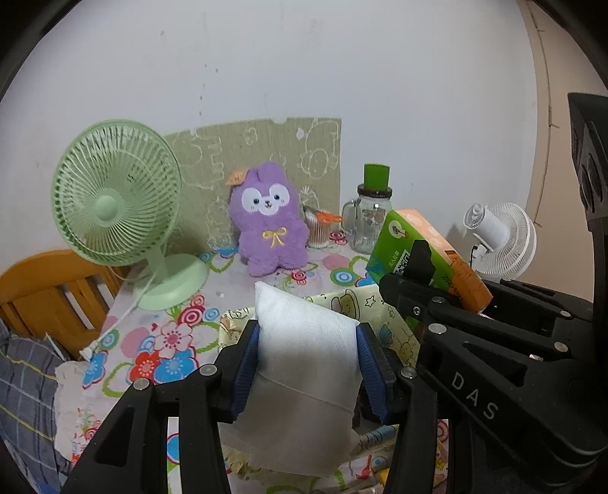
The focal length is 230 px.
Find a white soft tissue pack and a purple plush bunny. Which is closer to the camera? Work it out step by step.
White soft tissue pack: at (304, 380), depth: about 9.0 cm
Purple plush bunny: at (268, 220), depth: about 40.5 cm
Comparison: 9.0 < 40.5
Closer: white soft tissue pack
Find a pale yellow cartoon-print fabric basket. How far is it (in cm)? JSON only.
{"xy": [395, 323], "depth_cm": 24.5}
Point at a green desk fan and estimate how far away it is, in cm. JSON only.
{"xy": [117, 205], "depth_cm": 21.2}
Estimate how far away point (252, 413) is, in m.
0.08
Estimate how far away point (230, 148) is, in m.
0.42
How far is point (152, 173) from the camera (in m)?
0.23
